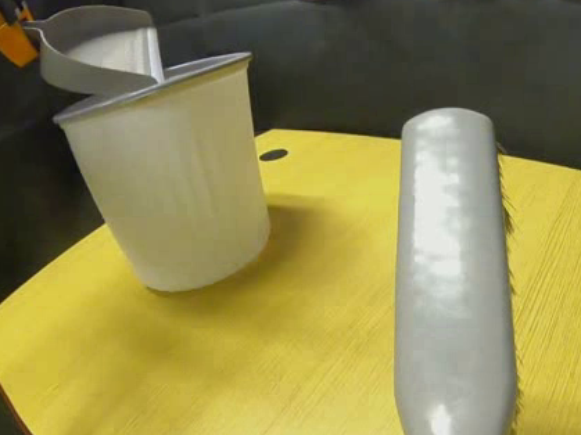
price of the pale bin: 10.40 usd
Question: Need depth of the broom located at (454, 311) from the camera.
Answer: 0.101 m

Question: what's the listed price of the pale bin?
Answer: 10.40 usd

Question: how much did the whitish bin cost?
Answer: can't tell from the photo

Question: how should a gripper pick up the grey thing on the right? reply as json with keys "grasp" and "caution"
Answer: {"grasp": "close the jaws across its narrow width, around the smooth grey body", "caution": "avoid squashing the bristles along its side"}

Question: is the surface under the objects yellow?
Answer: yes, the surface is yellow.

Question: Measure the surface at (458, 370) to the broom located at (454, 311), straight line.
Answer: 0.018 m

